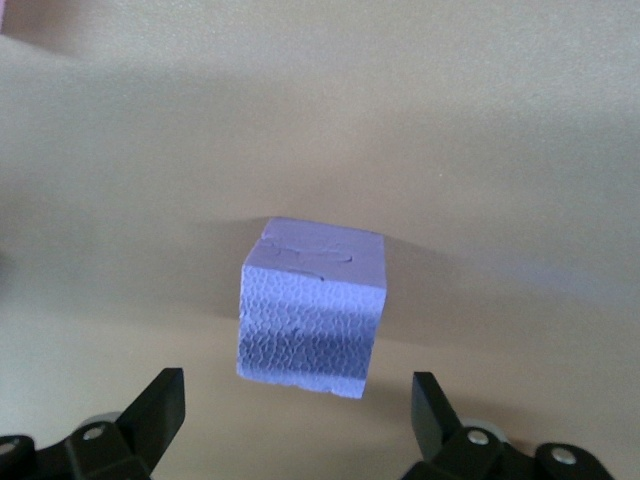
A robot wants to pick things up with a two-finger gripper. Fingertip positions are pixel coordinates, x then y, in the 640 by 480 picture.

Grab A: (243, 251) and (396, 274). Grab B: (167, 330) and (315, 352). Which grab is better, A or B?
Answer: A

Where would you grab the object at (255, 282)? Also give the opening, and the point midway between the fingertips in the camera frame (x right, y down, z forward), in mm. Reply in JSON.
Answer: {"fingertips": [[234, 285], [395, 313]], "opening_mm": 80, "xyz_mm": [-4, 27, 190]}

